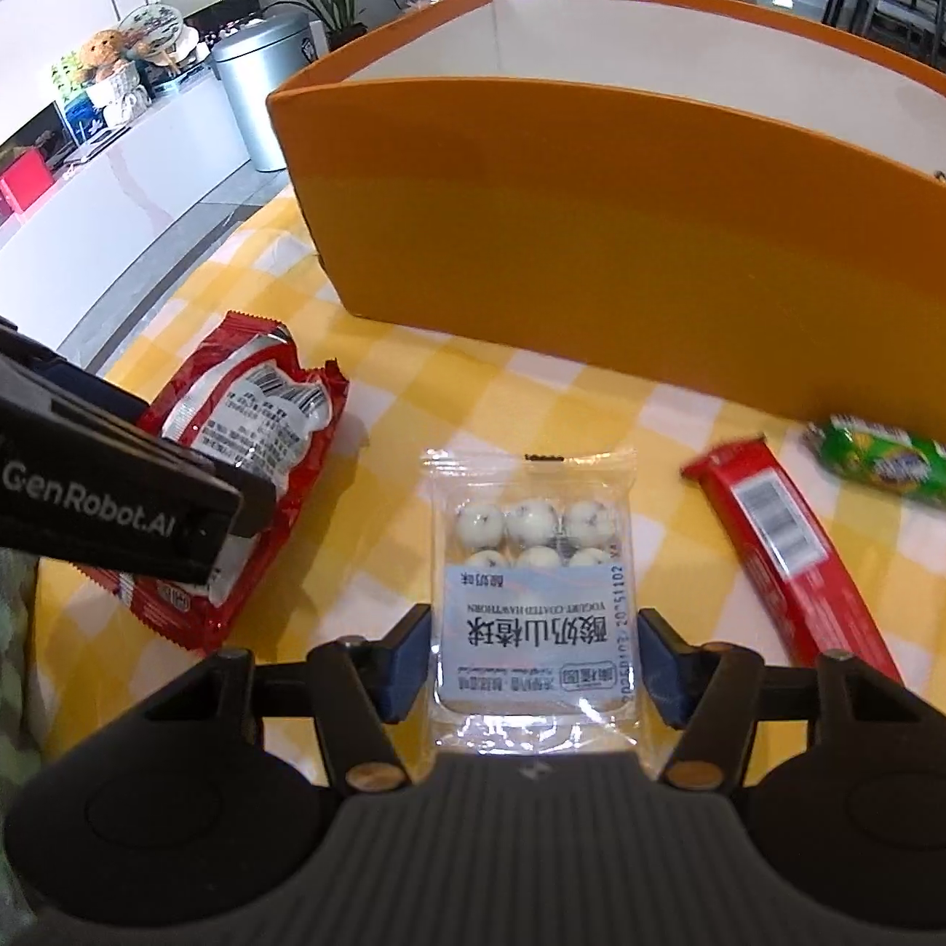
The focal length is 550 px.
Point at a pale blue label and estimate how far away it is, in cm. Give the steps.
Location: (535, 582)
Edges: (533, 568), (537, 704)
Apparent span = √((537 - 533)² + (704 - 568)²) = 136 px
True span ≈ 3.4 cm
Distance from the camera = focal length · true span / apparent span = 550 · 3.4 / 136 = 13.8 cm
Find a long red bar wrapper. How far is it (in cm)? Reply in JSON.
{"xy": [785, 552], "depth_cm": 15.5}
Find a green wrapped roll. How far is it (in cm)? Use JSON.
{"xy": [901, 466], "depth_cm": 16.3}
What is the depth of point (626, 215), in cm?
14.3
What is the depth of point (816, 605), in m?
0.146
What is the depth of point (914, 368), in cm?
14.7
